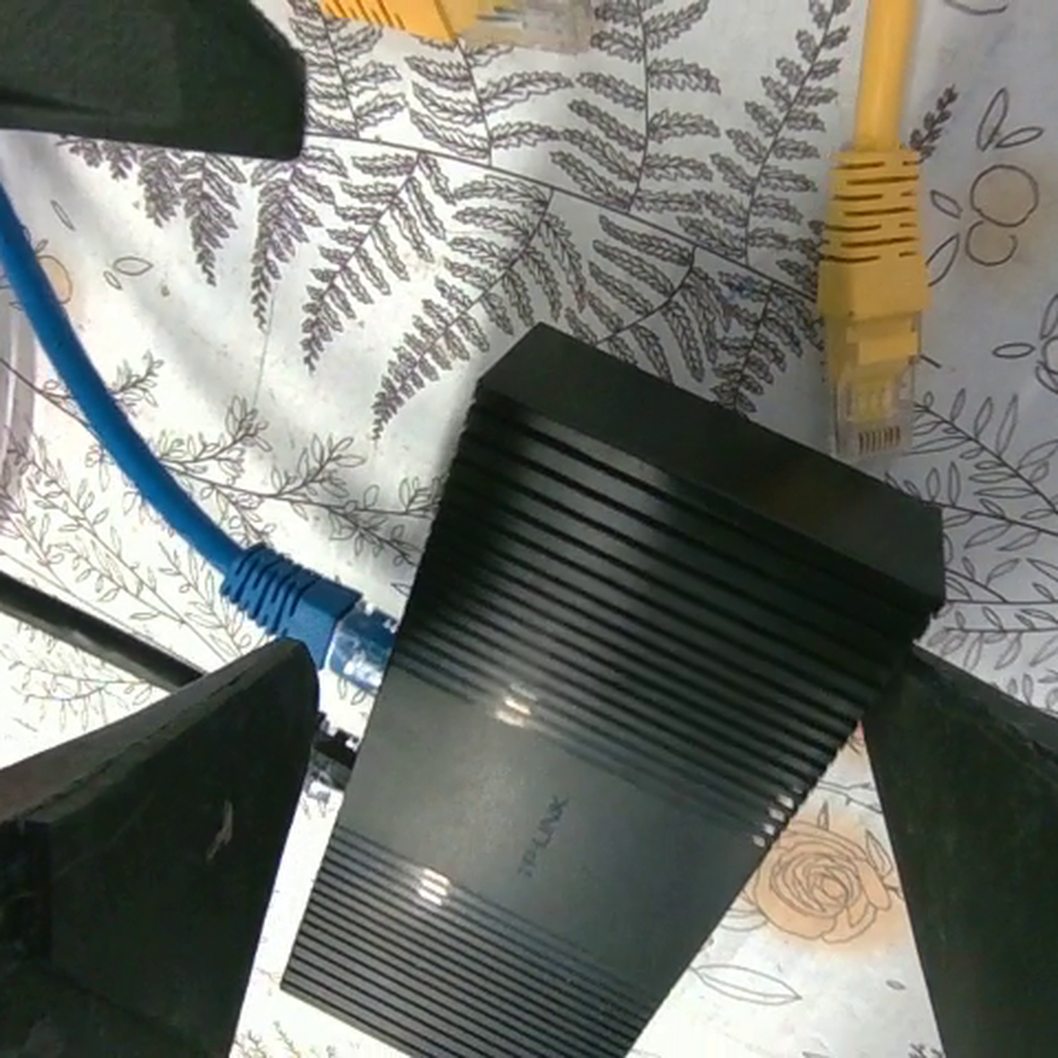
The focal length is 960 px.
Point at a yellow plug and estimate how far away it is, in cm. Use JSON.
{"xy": [871, 274], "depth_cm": 13.2}
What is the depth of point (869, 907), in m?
0.18
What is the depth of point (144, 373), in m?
0.19
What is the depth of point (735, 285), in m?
0.15
